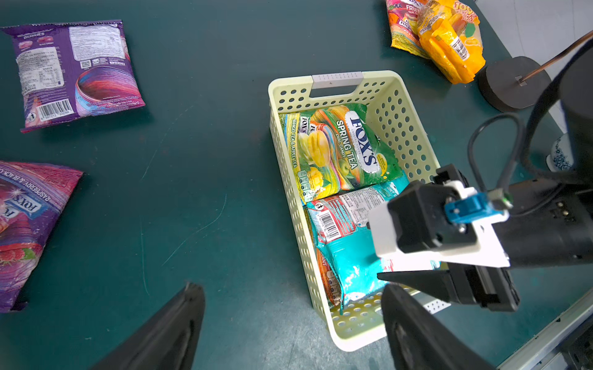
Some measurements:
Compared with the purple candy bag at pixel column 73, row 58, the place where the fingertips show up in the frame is lower.
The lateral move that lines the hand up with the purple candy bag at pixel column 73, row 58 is 12.0 in left.
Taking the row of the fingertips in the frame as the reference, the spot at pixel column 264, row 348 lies below it.
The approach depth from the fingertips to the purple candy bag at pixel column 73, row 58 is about 10.4 in.
